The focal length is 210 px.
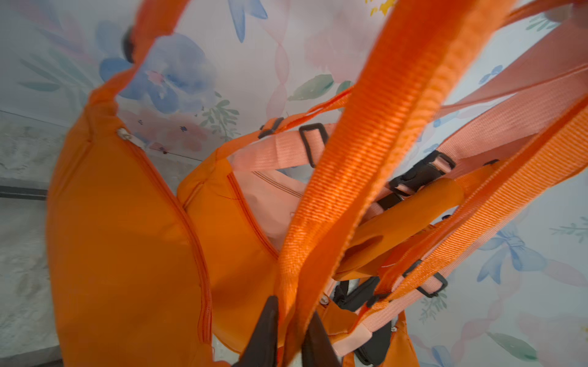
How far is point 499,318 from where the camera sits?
565mm

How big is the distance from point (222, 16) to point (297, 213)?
0.978 feet

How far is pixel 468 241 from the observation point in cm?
14.7

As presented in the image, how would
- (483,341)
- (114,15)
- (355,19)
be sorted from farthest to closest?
1. (483,341)
2. (355,19)
3. (114,15)

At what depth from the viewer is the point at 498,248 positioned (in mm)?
590

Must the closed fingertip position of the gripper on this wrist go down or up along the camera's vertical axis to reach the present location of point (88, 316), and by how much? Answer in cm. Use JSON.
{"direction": "down", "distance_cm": 7.0}

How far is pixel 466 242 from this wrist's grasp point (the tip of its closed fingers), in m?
0.137

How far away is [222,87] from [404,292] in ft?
1.184

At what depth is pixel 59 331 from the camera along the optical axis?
0.206 metres

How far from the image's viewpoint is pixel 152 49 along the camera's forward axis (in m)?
0.275

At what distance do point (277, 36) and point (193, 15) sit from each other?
0.110 meters

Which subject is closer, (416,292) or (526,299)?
(416,292)

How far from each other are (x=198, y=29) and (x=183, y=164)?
0.777 ft

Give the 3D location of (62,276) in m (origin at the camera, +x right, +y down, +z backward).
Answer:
(-0.232, 0.085, -0.209)

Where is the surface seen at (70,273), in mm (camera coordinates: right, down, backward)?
(-223, 82, -208)

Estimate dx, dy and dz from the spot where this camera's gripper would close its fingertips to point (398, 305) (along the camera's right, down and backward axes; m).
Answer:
(0.109, 0.060, -0.111)

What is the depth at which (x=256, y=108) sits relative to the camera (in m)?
0.393

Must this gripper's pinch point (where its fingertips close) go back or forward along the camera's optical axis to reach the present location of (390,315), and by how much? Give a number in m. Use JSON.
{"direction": "forward", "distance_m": 0.117}

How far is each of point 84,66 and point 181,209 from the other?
229 mm

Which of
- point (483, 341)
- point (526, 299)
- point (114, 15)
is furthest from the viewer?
point (483, 341)

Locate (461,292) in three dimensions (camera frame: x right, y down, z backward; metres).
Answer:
(0.531, 0.303, -0.632)

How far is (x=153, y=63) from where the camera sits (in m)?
0.288

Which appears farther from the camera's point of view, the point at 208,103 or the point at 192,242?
the point at 208,103

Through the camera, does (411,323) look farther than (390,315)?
Yes

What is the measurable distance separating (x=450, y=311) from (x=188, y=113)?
88.8 centimetres

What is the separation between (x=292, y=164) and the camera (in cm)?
22.7

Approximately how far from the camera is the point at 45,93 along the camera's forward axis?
28.7cm
